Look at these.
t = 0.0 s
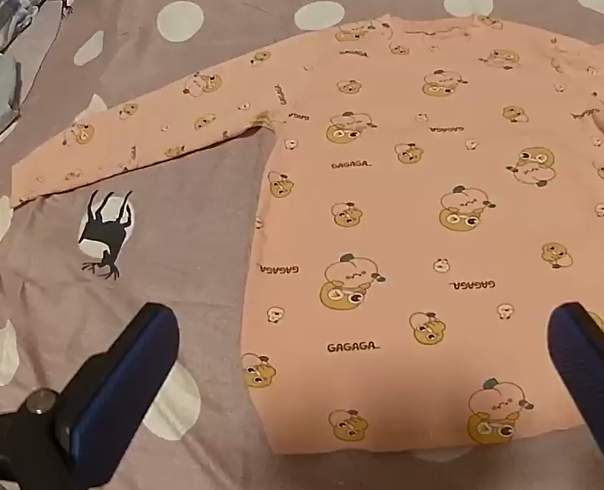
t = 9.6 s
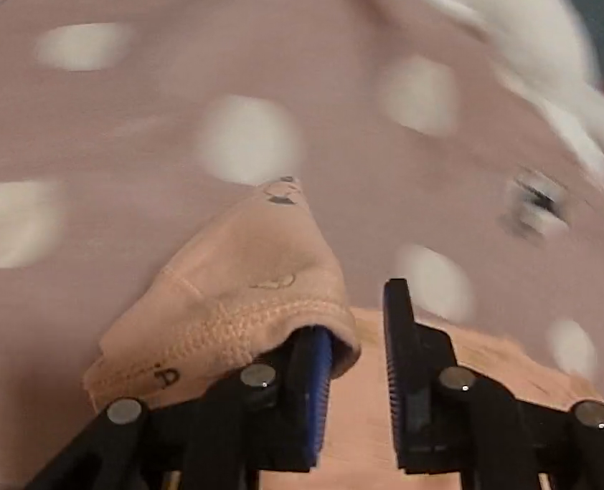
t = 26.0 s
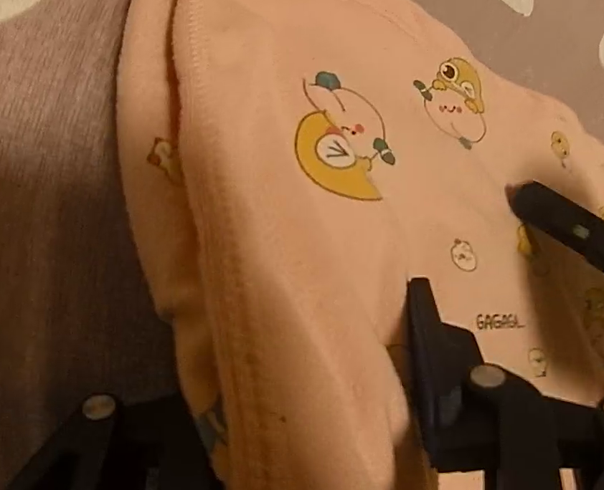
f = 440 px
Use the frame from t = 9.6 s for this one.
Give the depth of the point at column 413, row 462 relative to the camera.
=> 7.0 centimetres or so.
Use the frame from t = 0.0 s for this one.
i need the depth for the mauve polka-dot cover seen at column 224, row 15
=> That's 54.1 centimetres.
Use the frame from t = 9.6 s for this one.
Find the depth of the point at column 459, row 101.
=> The camera is 41.6 centimetres from the point at column 459, row 101.
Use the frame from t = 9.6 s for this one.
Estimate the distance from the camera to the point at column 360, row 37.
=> Roughly 36.8 centimetres from the viewpoint.
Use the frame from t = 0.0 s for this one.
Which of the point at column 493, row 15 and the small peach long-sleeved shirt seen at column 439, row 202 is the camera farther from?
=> My answer is the point at column 493, row 15.
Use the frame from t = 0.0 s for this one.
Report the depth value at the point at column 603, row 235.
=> Close to 30.3 centimetres.
